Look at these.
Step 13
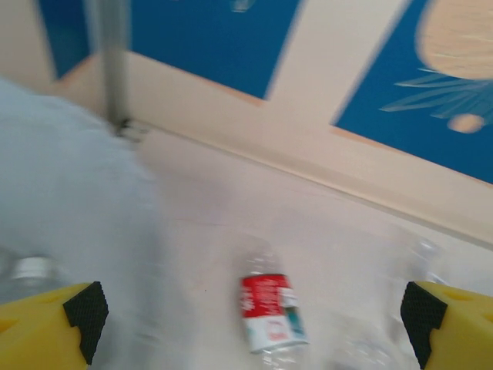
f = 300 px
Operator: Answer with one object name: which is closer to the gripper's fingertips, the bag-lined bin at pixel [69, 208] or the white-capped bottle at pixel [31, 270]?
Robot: the bag-lined bin
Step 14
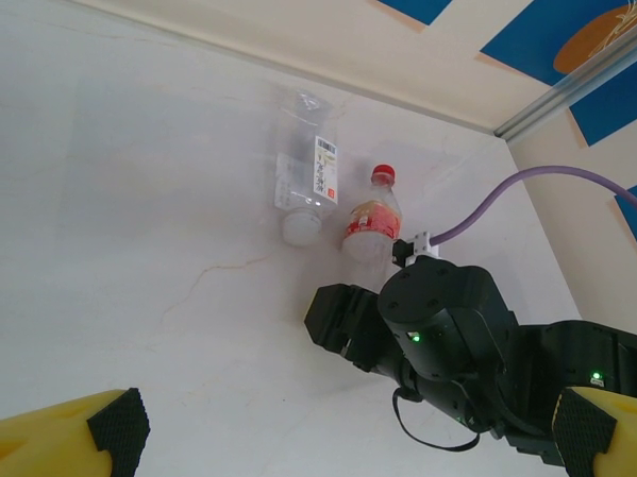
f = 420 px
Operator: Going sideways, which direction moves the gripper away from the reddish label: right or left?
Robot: left
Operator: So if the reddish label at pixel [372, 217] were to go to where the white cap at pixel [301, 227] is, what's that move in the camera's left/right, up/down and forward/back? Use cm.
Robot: left 7.7 cm, down 1.4 cm, back 3.6 cm
